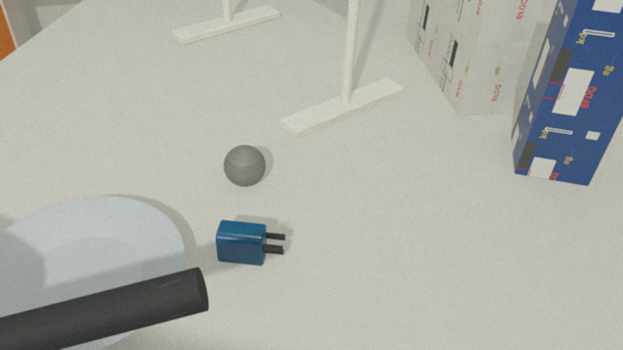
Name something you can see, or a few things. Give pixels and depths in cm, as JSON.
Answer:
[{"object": "plug", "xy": [245, 242], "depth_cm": 42.4}, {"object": "plate", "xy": [85, 253], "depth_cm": 44.3}, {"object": "ball", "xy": [244, 165], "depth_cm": 49.2}]

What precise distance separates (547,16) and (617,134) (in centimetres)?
32.0

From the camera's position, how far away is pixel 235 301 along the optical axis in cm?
41.8

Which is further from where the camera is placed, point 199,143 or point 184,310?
point 199,143

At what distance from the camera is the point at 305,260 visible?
1.481 ft

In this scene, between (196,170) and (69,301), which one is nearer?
(69,301)

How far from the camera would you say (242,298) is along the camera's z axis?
0.42 m

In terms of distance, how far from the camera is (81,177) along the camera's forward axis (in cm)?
52.0

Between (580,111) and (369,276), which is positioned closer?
(369,276)

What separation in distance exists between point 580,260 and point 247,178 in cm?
29.9

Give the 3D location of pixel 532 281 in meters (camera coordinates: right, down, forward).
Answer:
(0.182, 0.088, 0.444)

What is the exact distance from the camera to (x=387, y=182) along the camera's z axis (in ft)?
1.75

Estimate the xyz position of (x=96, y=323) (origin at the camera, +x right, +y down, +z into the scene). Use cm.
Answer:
(-9.8, 6.8, 24.6)

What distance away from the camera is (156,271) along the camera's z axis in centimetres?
42.3

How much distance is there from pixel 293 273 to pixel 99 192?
0.671ft

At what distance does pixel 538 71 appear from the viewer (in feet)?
1.72

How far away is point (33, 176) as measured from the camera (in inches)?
20.39

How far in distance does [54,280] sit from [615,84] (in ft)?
1.61
